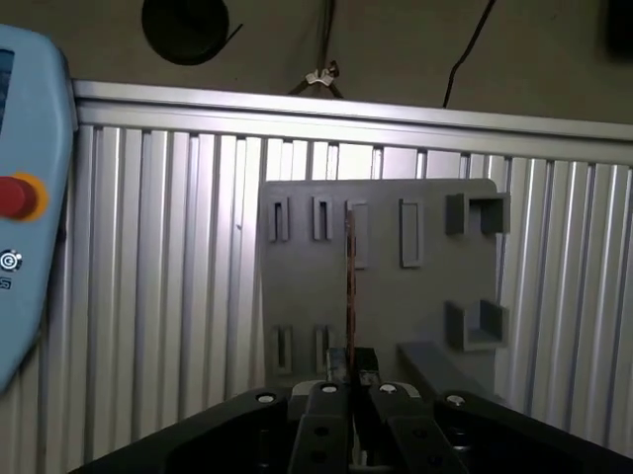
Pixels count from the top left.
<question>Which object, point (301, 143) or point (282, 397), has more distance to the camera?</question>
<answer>Point (301, 143).</answer>
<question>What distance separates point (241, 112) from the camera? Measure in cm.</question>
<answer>33.4 centimetres.</answer>
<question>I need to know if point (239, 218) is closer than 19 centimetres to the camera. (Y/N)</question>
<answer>N.</answer>
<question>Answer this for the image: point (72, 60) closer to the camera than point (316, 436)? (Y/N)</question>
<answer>N.</answer>
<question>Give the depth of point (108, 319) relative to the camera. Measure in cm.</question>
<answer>33.3 centimetres.</answer>
